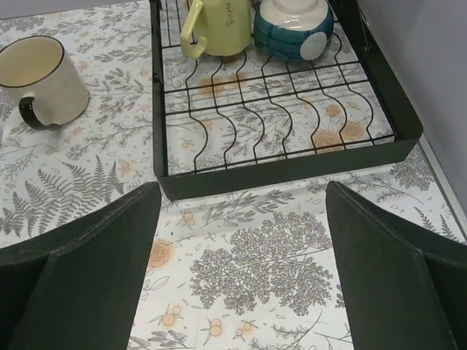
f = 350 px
<question>Please, the length of the cream mug at 35,71? In centimeters, please.</question>
<answer>11.7</answer>
<question>How much is the width of the cream mug at 35,71? In centimeters, please.</question>
<answer>8.1</answer>
<question>Estimate depth: the cream mug at 35,71. In centimeters, please.</question>
<answer>44.8</answer>
<question>Guess how far the yellow mug at 220,23 is from the lens. In centimeters, please.</question>
<answer>44.7</answer>
